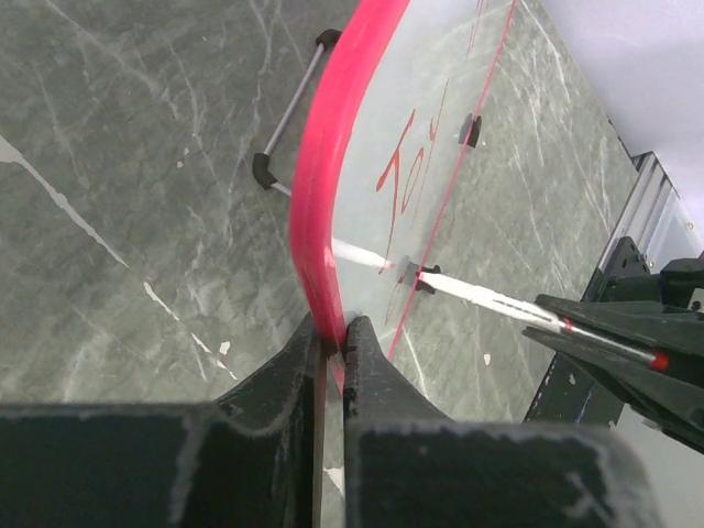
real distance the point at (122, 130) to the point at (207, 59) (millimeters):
80
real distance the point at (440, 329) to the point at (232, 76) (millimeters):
255
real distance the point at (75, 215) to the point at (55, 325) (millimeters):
61
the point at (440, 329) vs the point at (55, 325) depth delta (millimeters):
153
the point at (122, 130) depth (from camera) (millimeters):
285
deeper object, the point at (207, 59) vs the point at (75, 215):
point at (207, 59)
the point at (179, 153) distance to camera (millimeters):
302
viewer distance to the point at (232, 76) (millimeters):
331
